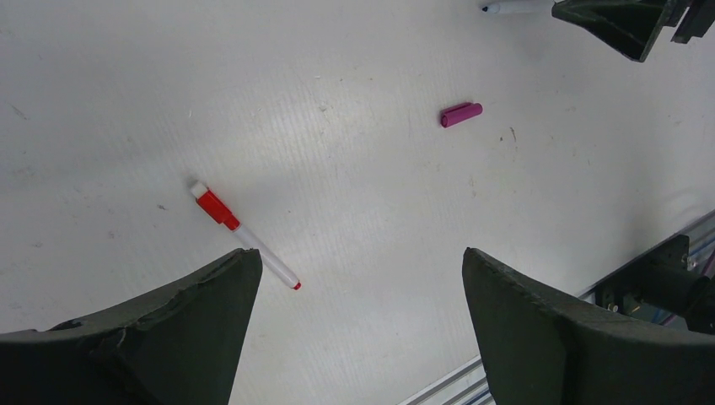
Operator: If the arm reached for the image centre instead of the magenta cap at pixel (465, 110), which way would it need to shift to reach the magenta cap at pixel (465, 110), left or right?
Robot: right
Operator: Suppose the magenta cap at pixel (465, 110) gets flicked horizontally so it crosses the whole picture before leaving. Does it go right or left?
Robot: left
